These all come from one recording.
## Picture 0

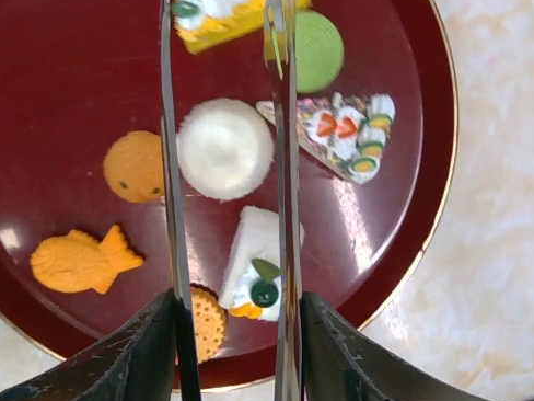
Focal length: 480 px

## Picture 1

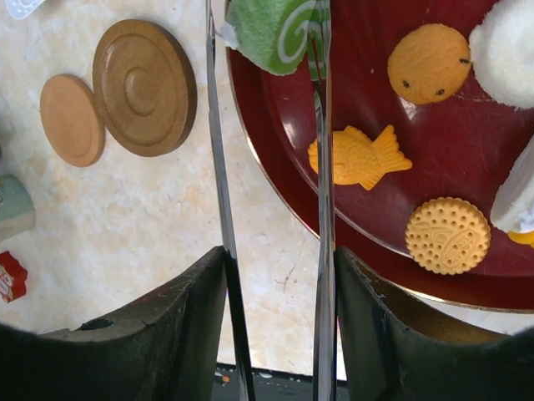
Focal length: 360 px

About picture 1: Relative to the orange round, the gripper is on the left.
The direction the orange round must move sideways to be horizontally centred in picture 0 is right.
